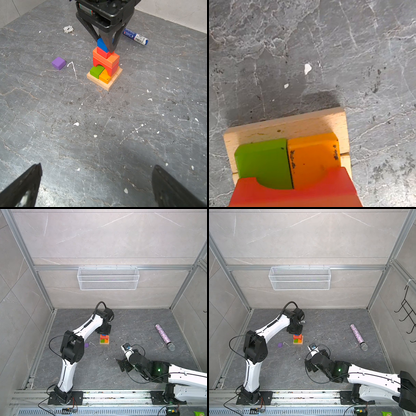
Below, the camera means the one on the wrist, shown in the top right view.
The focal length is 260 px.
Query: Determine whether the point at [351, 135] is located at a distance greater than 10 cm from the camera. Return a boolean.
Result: True
